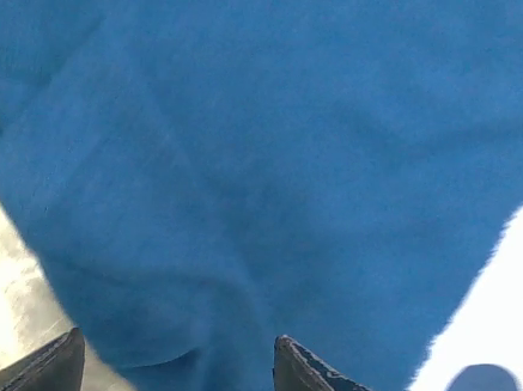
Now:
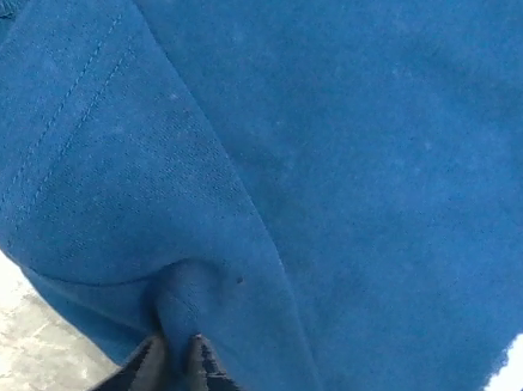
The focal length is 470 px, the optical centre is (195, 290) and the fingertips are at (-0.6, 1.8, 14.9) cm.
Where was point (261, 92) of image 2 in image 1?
[229, 141]
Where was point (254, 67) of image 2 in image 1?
[224, 123]
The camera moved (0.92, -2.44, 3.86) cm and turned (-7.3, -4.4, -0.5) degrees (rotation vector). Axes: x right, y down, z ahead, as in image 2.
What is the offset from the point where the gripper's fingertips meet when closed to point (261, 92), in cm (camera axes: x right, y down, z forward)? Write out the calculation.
In image 1: (229, 141)
Lens distortion: small
Without the rotation = (229, 141) rotated by (7.3, 4.4, 0.5) degrees = (270, 71)
Disparity in y = 71 - 92 = -21 px
Pixels from centre = 71 - 290 = -219 px
Depth = (focal length * move down - pixels from centre * move ahead) / disparity = (470 * (-2.44) - (-219) * 3.86) / (-21) = (-1146.8 - (-845.34)) / (-21) = -301.46 / (-21) = 14.4 cm
Right of the camera = (x - centre x) * depth / focal length = (261 - 195) * 14.4 / 470 = 2.0 cm
Down from the camera = (y - centre y) * depth / focal length = (92 - 290) * 14.4 / 470 = -6.1 cm
From the fingertips = (right, down, depth) - fingertips = (2.0, -6.1, 14.4) - (-0.6, 1.8, 14.9) = (2.6, -7.9, -0.5) cm
Is that point where the fingertips would close? no
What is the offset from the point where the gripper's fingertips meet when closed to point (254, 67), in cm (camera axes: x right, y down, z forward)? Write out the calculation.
In image 1: (224, 123)
Lens distortion: small
Without the rotation = (224, 123) rotated by (7.3, 4.4, 0.5) degrees = (265, 51)
Disparity in y = 51 - 67 = -16 px
Pixels from centre = 51 - 290 = -239 px
Depth = (focal length * move down - pixels from centre * move ahead) / disparity = (470 * (-2.44) - (-239) * 3.86) / (-16) = (-1146.8 - (-922.54)) / (-16) = -224.26 / (-16) = 14.0 cm
Right of the camera = (x - centre x) * depth / focal length = (254 - 195) * 14.0 / 470 = 1.8 cm
Down from the camera = (y - centre y) * depth / focal length = (67 - 290) * 14.0 / 470 = -6.6 cm
From the fingertips = (right, down, depth) - fingertips = (1.8, -6.6, 14.0) - (-0.6, 1.8, 14.9) = (2.4, -8.4, -0.9) cm
Is that point where the fingertips would close? no
